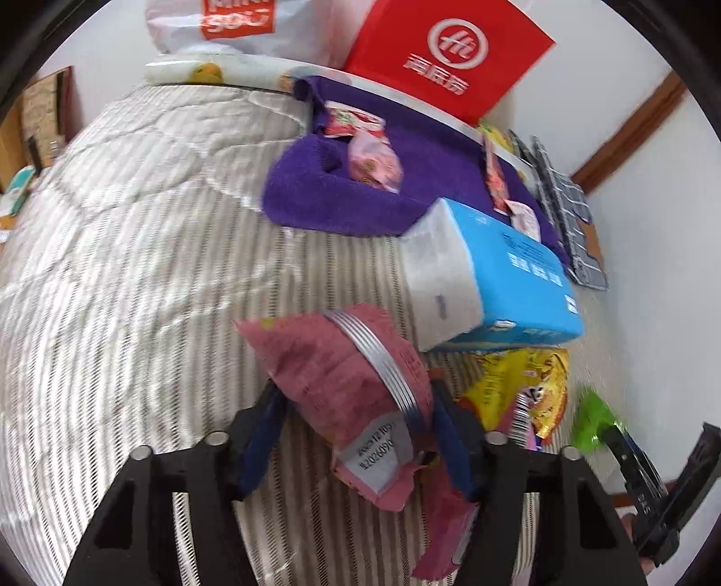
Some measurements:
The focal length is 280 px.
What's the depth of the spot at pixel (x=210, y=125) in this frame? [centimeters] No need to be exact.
18 centimeters.
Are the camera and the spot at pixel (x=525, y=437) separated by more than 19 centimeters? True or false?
False.
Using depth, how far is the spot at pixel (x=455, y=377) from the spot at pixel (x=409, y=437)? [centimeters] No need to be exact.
9 centimeters.
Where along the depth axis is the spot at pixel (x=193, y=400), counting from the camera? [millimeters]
107 millimeters.
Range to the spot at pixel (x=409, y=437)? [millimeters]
96 millimeters.
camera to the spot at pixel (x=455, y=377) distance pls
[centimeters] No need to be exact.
17 centimeters.
